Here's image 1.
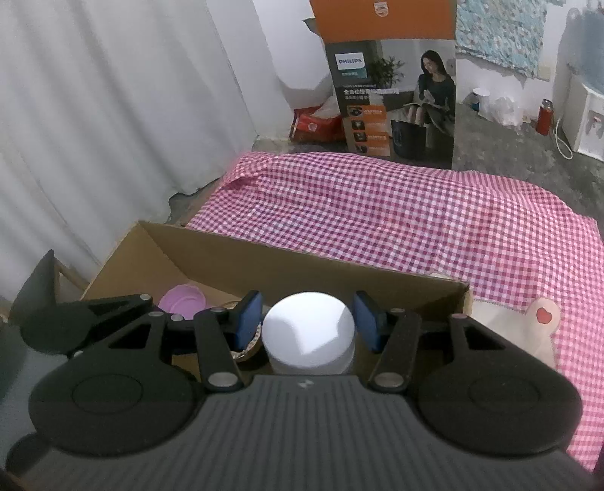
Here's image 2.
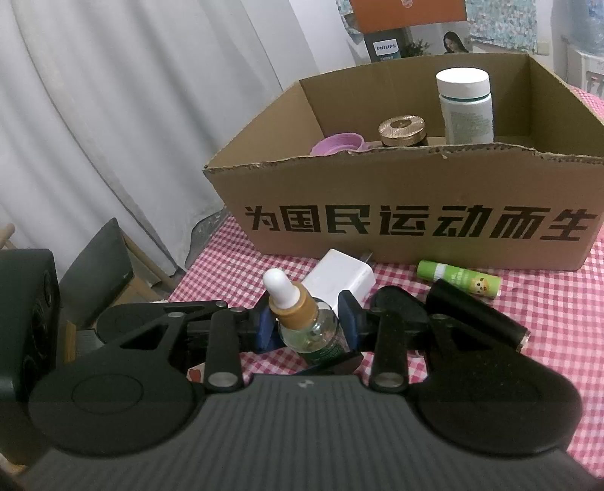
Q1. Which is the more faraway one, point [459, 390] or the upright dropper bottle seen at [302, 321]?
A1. the upright dropper bottle seen at [302, 321]

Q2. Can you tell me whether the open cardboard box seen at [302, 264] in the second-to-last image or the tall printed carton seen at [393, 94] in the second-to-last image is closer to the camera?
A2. the open cardboard box

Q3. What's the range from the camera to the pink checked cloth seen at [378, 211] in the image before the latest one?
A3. 13.2 inches

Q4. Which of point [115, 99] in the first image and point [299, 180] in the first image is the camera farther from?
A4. point [115, 99] in the first image

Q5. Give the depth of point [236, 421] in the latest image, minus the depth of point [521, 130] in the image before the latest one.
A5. -42.6 inches

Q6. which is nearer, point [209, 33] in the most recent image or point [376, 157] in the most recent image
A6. point [376, 157] in the most recent image

